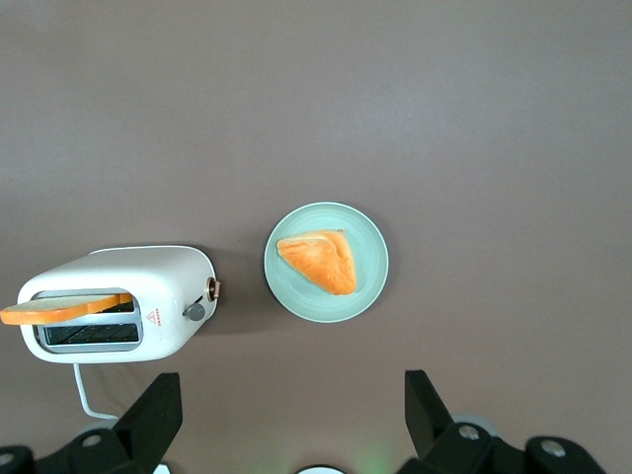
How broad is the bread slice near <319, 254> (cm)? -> 9.1
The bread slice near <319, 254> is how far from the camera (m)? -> 0.586
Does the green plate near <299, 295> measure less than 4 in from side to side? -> no
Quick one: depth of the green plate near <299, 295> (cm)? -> 64.2
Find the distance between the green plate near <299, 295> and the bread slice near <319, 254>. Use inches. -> 3.8
